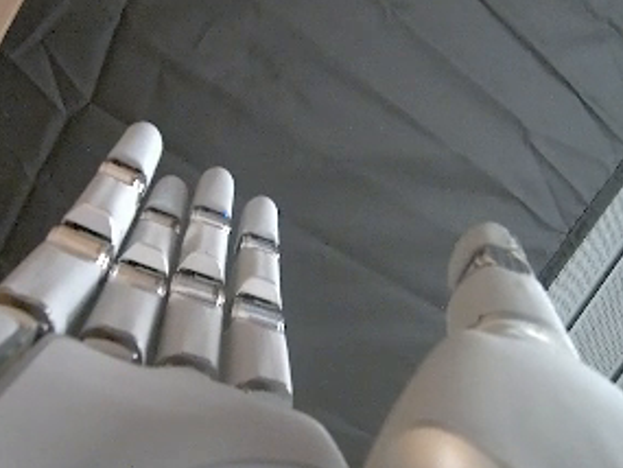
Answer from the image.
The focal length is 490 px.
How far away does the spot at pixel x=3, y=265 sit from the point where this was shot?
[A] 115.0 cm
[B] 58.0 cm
B
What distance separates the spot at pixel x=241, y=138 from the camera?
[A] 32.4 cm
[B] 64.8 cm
B
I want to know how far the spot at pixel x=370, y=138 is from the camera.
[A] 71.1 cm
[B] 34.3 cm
A
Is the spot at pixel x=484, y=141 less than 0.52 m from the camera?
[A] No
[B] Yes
A
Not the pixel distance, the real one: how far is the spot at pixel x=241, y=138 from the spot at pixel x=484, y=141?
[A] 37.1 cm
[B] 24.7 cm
A
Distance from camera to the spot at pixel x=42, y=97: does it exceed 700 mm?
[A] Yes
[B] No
B
